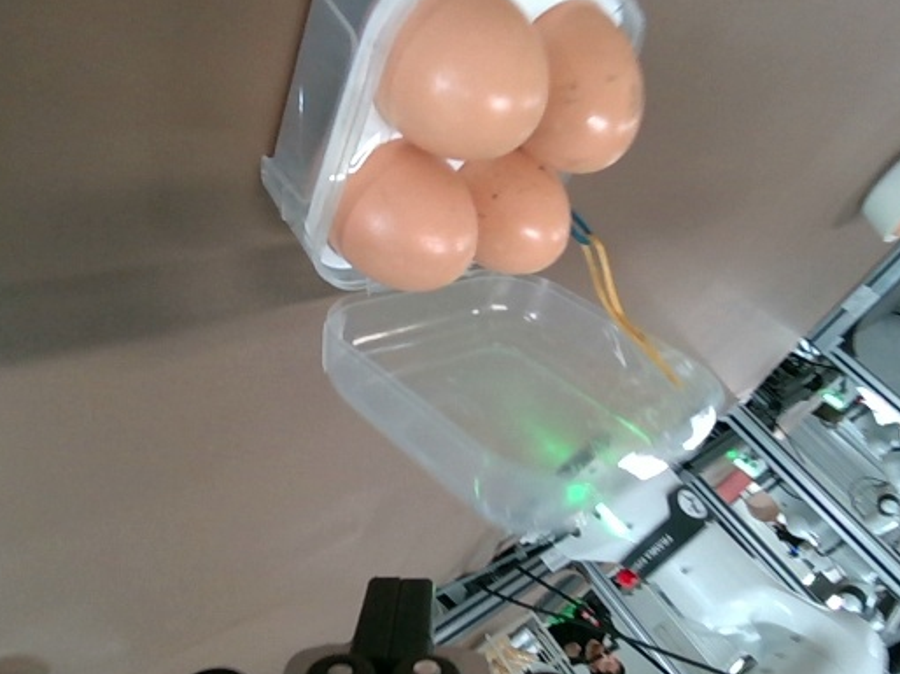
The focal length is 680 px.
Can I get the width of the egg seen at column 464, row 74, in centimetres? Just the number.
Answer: 4.0
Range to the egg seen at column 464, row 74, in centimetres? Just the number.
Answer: 15.6
